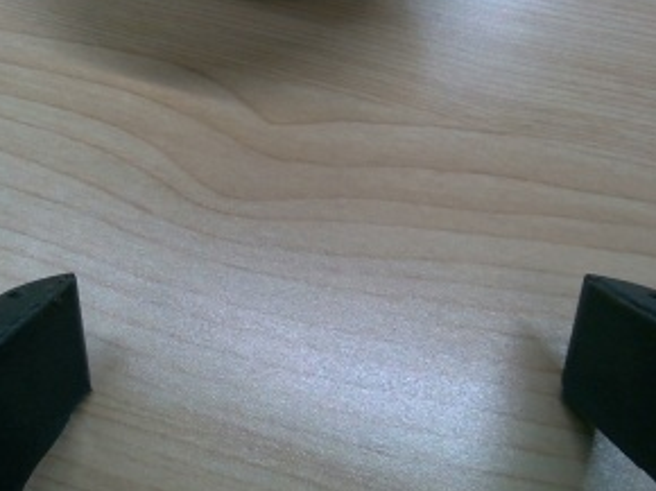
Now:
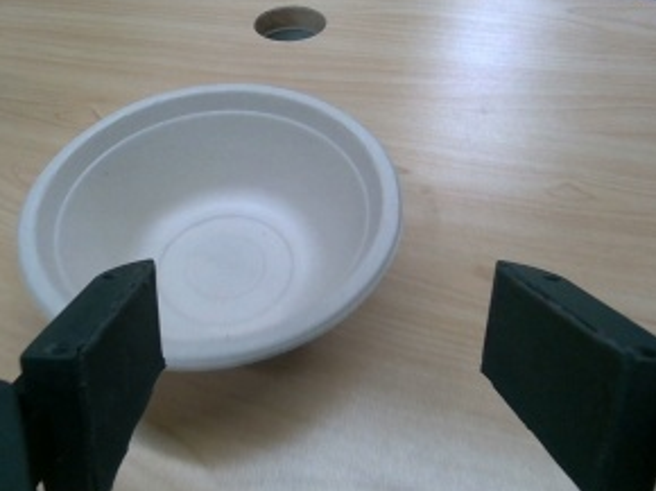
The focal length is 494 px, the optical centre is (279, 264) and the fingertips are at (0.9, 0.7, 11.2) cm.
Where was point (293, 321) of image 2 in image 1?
out of view
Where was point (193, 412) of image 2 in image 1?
[232, 57]
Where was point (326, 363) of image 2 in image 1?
[394, 17]
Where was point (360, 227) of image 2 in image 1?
out of view
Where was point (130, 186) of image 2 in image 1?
out of view
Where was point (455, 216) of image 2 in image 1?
out of view
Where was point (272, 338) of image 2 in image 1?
out of view
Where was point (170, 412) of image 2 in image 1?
[203, 59]
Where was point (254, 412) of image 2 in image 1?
[308, 58]
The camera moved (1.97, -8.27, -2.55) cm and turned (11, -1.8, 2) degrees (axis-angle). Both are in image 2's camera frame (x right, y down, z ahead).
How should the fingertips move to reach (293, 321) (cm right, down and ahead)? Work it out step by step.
Same point in image 1: out of view, so can't triangulate
Depth ≈ 14.5 cm
Right of the camera = (x − centre x) × depth / focal length = (293 − 279) × 14.5 / 494 = 0.4 cm
Down from the camera = (y − centre y) × depth / focal length = (321 − 264) × 14.5 / 494 = 1.7 cm
From the fingertips = (right, down, depth) − fingertips = (0.4, 1.7, 14.5) − (0.9, 0.7, 11.2) = (-0.5, 1.0, 3.3) cm
Between the fingers? no
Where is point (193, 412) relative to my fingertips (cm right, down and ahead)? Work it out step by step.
Same point in image 1: (232, 57)
Lens distortion: small
Corrected for the turn = (232, 57) rotated by (-11, 1.8, -2) degrees = (245, 163)
Parallax in y = 163 − 412 = -249 px
Pixels from centre = 163 − 264 = -101 px
Depth = (focal length × move down − pixels from centre × move ahead) / parallax = (494 × (-8.27) − (-101) × (-2.55)) / (-249) = (-4085.38 − 257.55) / (-249) = -4342.93 / (-249) = 17.4 cm
Right of the camera = (x − centre x) × depth / focal length = (193 − 279) × 17.4 / 494 = -3.0 cm
Down from the camera = (y − centre y) × depth / focal length = (412 − 264) × 17.4 / 494 = 5.2 cm
From the fingertips = (right, down, depth) − fingertips = (-3.0, 5.2, 17.4) − (0.9, 0.7, 11.2) = (-3.9, 4.5, 6.2) cm
Between the fingers? no
